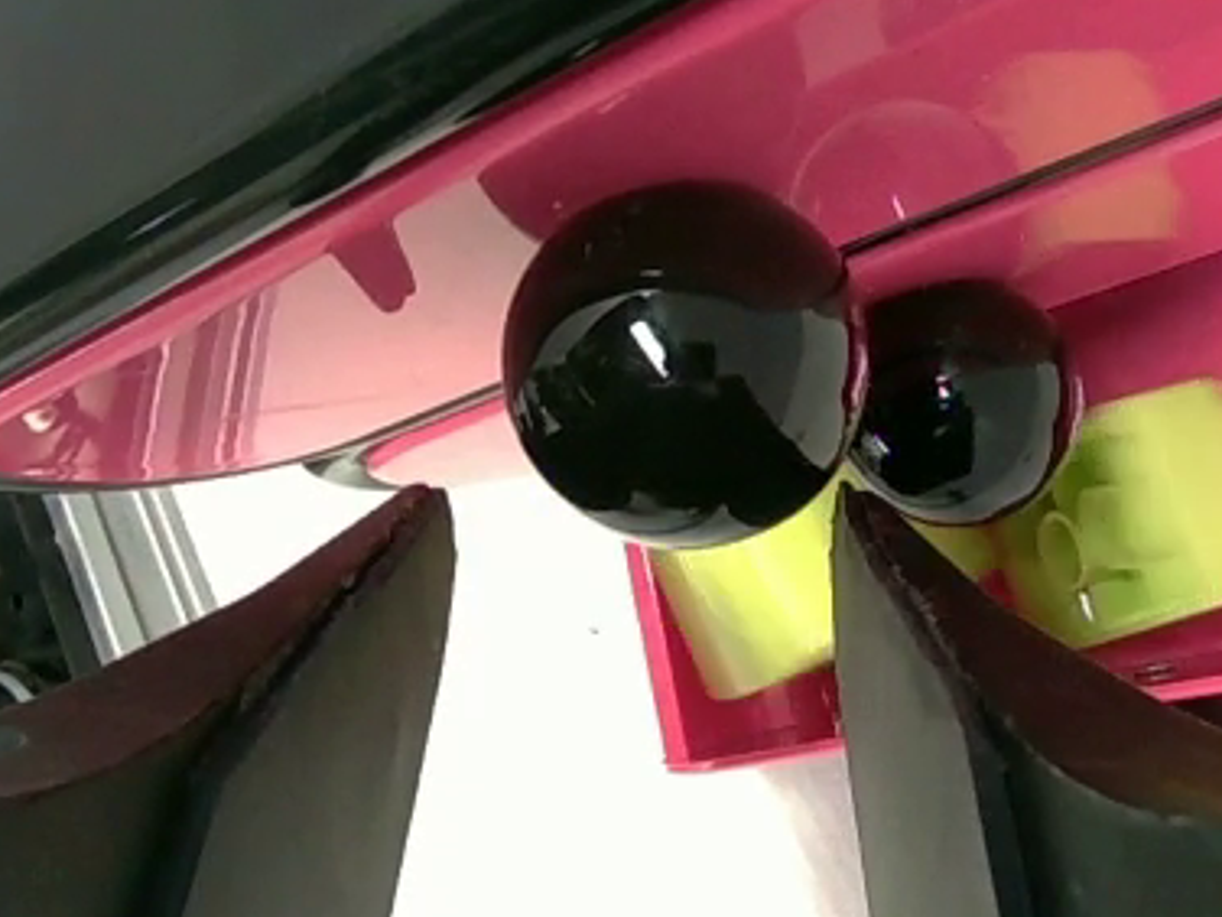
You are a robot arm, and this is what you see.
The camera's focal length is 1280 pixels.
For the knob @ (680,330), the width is 2.8 cm.
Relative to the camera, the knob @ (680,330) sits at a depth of 9.4 cm.
